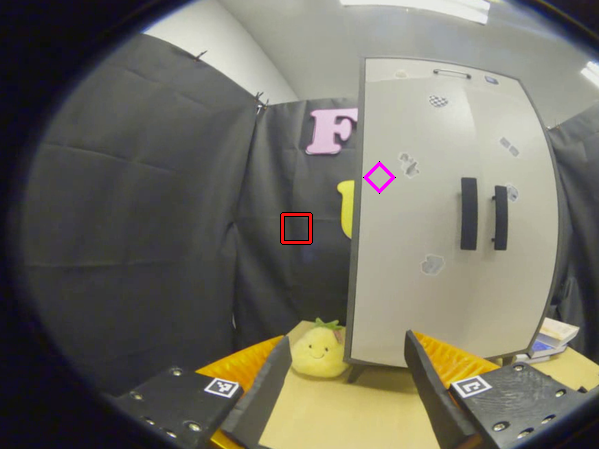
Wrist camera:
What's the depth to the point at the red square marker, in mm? 1055 millimetres.
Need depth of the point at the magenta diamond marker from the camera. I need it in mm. Maybe 446 millimetres.
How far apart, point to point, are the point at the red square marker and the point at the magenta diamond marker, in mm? About 651 millimetres, straight-line.
